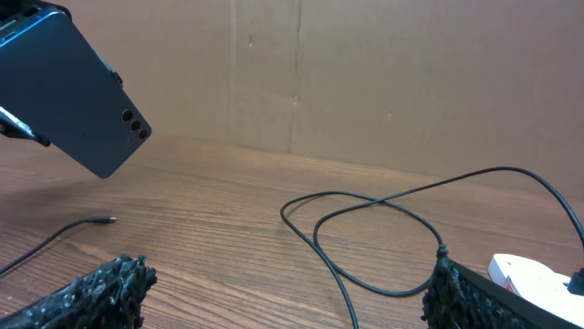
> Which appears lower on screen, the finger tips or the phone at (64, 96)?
The finger tips.
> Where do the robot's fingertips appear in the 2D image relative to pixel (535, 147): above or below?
Below.
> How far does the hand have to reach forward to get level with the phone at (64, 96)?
Approx. 16.7 cm.
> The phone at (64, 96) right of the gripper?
No.
